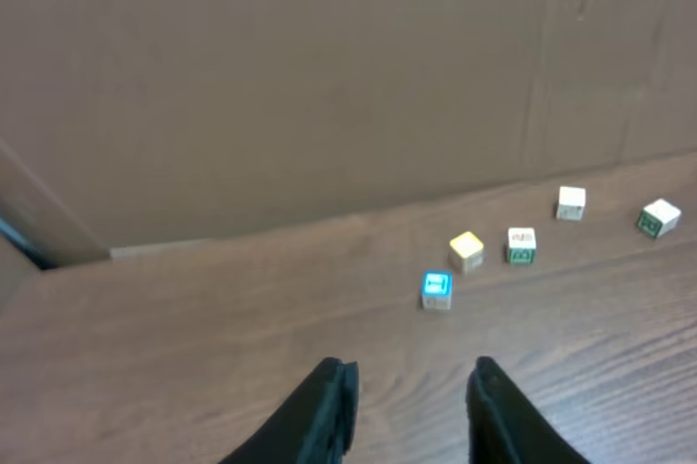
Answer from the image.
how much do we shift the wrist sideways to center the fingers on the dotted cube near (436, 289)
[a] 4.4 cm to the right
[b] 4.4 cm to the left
a
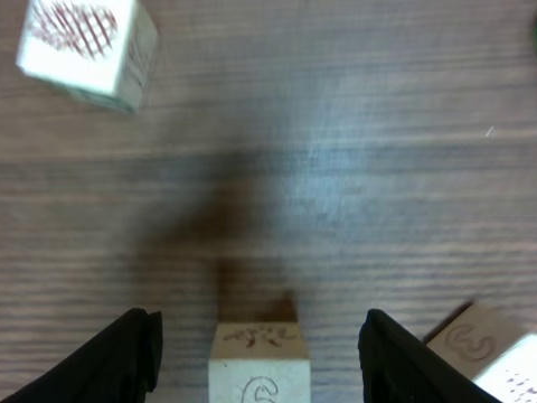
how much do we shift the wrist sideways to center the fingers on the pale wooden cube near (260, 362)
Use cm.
0.5 cm to the right
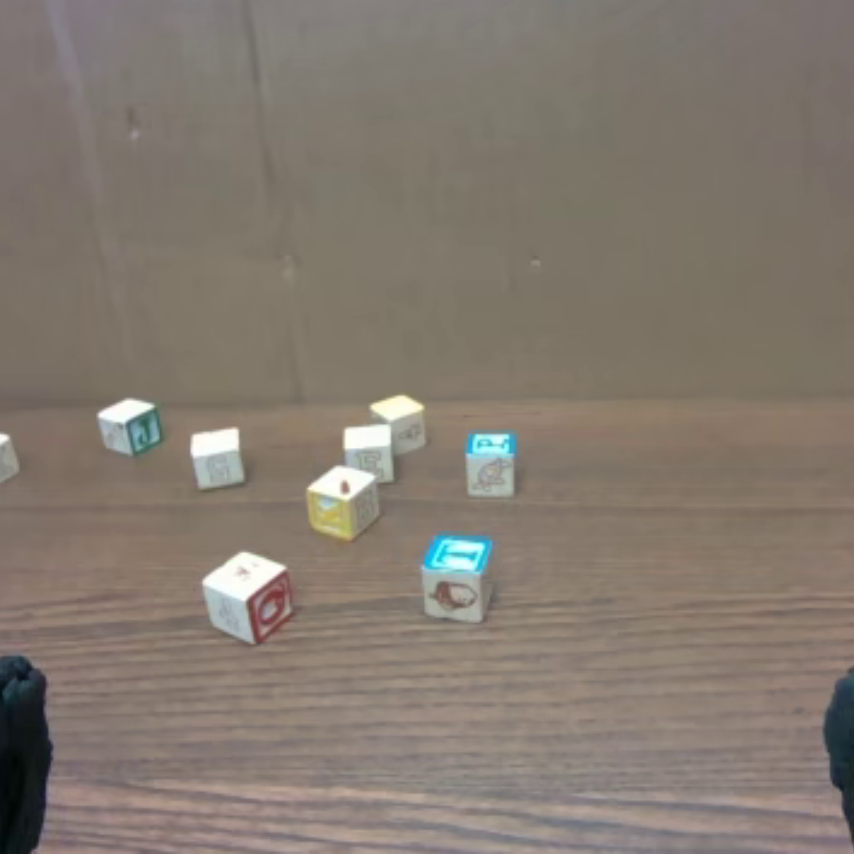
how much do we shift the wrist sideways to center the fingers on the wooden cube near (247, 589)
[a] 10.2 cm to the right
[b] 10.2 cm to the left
b
